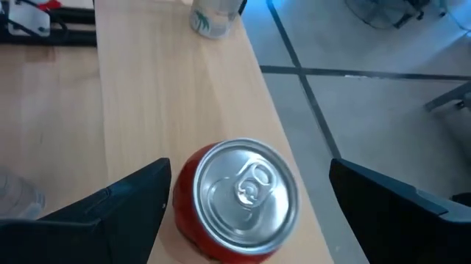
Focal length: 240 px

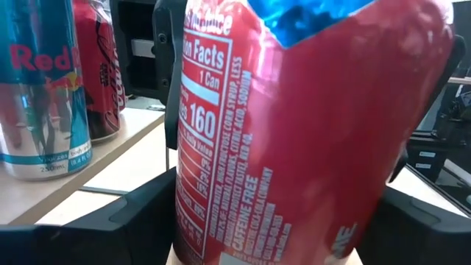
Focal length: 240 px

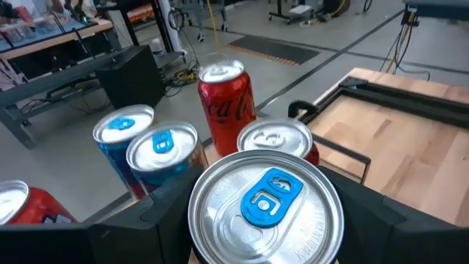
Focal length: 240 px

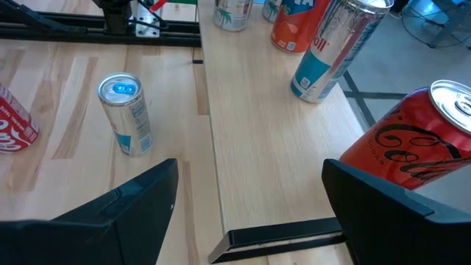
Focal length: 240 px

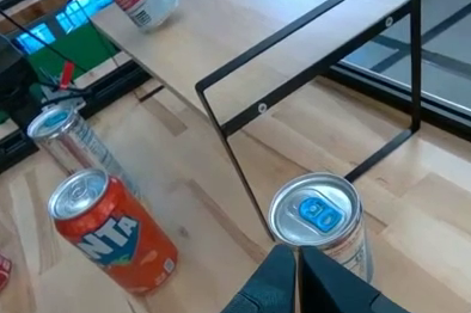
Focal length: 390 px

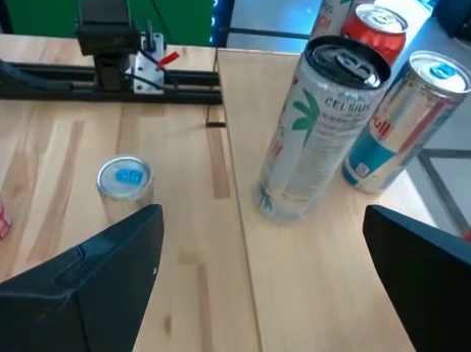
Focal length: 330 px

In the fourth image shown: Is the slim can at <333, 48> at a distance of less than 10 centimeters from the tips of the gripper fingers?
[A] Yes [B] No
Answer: [B] No
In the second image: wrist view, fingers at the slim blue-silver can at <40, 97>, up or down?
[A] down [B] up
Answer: [B] up
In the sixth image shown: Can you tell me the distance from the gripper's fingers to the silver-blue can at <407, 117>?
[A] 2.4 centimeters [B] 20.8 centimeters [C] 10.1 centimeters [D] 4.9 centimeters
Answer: [B] 20.8 centimeters
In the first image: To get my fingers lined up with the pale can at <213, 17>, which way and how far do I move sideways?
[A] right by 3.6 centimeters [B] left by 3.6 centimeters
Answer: [B] left by 3.6 centimeters
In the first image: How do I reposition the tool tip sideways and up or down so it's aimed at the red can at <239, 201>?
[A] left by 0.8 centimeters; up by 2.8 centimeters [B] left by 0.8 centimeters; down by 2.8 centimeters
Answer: [B] left by 0.8 centimeters; down by 2.8 centimeters
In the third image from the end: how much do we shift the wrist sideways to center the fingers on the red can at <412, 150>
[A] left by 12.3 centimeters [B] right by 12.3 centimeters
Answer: [B] right by 12.3 centimeters
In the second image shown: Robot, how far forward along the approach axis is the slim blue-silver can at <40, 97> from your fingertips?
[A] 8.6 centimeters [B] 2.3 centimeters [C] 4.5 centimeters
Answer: [C] 4.5 centimeters
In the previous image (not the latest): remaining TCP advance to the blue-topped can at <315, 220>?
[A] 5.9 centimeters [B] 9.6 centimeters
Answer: [B] 9.6 centimeters
